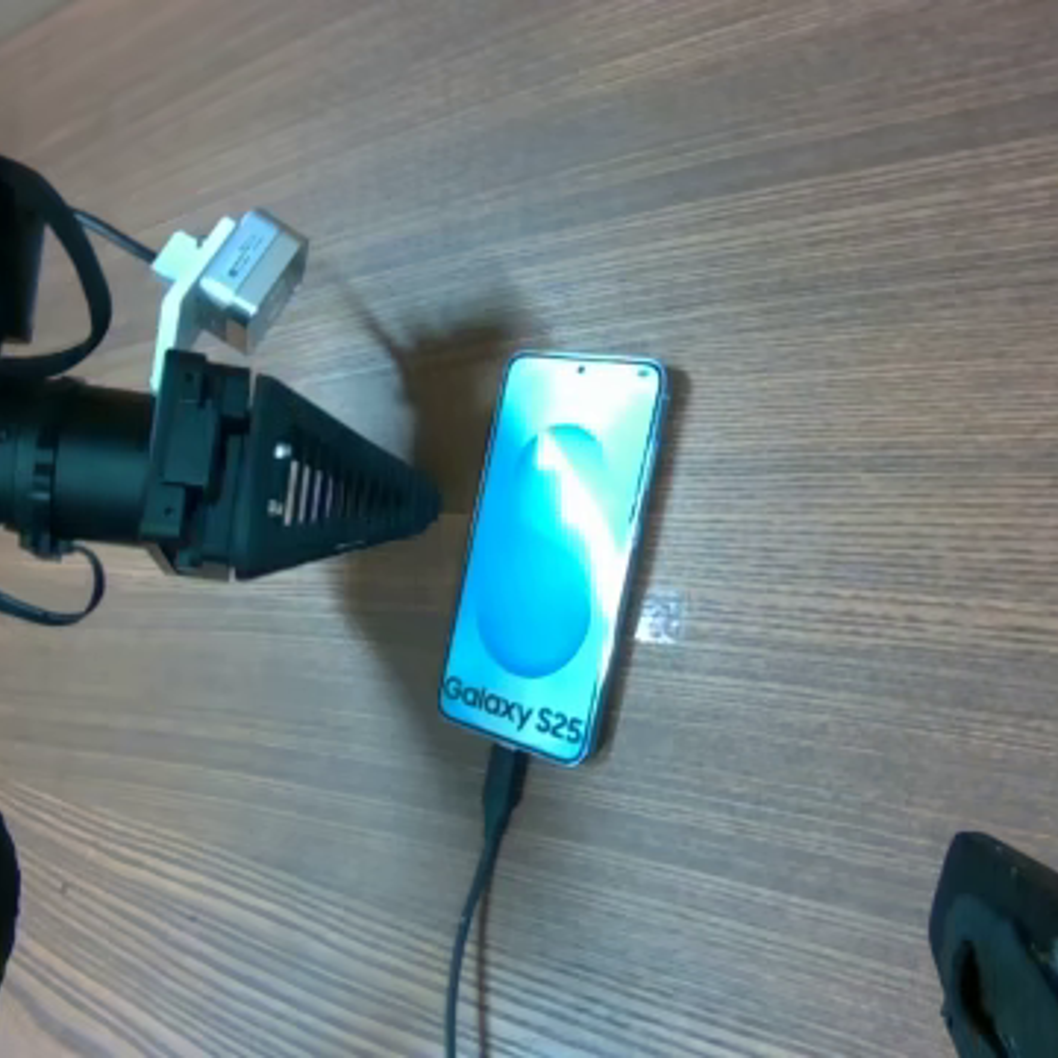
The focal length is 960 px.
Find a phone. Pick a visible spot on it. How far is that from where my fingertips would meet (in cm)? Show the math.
Where the fingertips would meet: at (473, 875), depth ≈ 9.5 cm
Phone: at (574, 445), depth ≈ 35.0 cm
Forward = object depth - fingertip depth = 35.0 - 9.5 = 25.5 cm
Right of the fingertips ≈ 3.6 cm
Down from the fingertips ≈ -6.4 cm
Straight-line distance = √(forward² + right² + down²) = √(25.5² + 3.6² + (-6.4)²) = 26.5 cm
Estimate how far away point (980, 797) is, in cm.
26.8
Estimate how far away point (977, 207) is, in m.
0.289
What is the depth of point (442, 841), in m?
0.370
